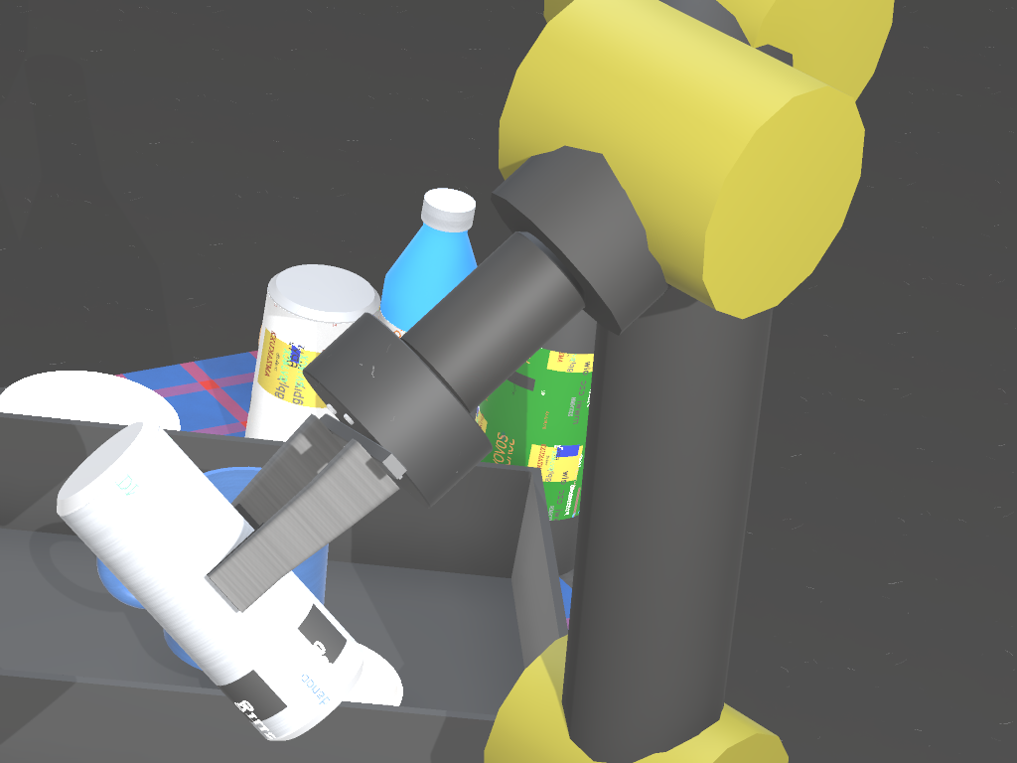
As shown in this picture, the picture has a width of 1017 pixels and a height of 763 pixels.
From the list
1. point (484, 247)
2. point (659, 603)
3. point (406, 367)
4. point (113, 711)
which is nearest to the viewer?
point (406, 367)

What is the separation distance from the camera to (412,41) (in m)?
5.002

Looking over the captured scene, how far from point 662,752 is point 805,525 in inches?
89.20

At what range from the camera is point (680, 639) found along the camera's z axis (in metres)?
1.787

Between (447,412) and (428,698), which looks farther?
(428,698)

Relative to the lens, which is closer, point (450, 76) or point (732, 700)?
point (732, 700)

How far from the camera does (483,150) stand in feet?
15.584

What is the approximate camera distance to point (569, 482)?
2.202 m

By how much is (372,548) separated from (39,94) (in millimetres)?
2564

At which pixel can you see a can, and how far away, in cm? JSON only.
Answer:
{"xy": [170, 566], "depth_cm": 151.1}

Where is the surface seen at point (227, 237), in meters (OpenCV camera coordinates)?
(-0.322, -0.165, 4.433)

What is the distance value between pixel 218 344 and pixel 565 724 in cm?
239.3

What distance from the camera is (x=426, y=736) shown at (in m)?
1.960

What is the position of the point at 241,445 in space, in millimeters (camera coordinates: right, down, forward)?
(-149, 36, 2162)

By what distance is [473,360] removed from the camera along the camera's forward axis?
5.040 ft

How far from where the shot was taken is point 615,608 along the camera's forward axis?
178.3cm

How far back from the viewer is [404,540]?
2201 mm

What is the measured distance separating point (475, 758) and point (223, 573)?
48.5 cm
